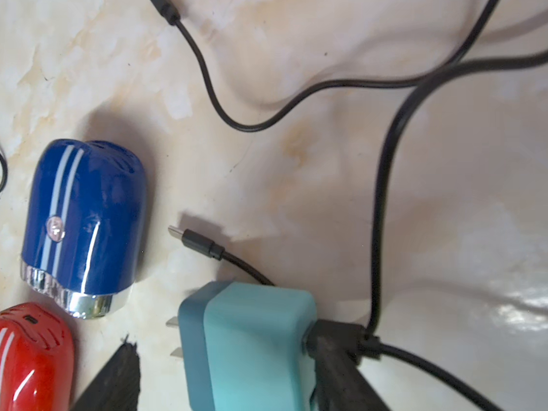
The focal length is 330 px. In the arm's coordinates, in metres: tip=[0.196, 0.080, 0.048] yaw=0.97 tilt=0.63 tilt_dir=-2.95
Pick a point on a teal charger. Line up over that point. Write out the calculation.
Teal charger: pixel (252, 359)
Where the gripper would land: (246, 341)
Offset right in the picture ≈ 0.003 m
Offset up in the picture ≈ -0.006 m
Picture right, in the arm's axes = (cos(yaw), sin(yaw)) = (cos(0.97), sin(0.97)) = (0.565, 0.825)
Picture up, in the arm's axes = (-sin(yaw), cos(yaw)) = (-0.825, 0.565)
Move = offset right × picture right + offset up × picture up = 0.003 × (0.565, 0.825) + (-0.006) × (-0.825, 0.565) = (0.007, -0.001) m
New position = tip + move = (0.196, 0.080) + (0.007, -0.001) = (0.203, 0.079) m
Length of the move = √(0.007² + (-0.001)²) = 0.007 m
Lined up before the move (within 0.02 m)? 0.007 < 0.02, so yes
